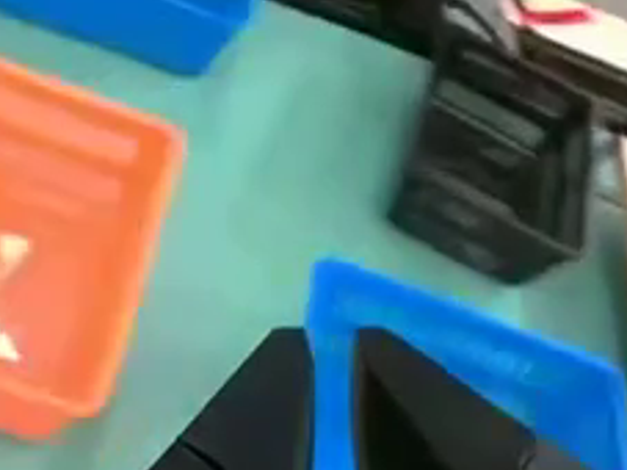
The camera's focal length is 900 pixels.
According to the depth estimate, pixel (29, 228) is 40.4 centimetres from the camera.
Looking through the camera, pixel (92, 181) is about 41.1 centimetres away.
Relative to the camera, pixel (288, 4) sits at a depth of 59.5 centimetres.
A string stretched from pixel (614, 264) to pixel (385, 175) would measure 15.5 centimetres.
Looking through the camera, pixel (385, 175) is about 52.6 centimetres away.
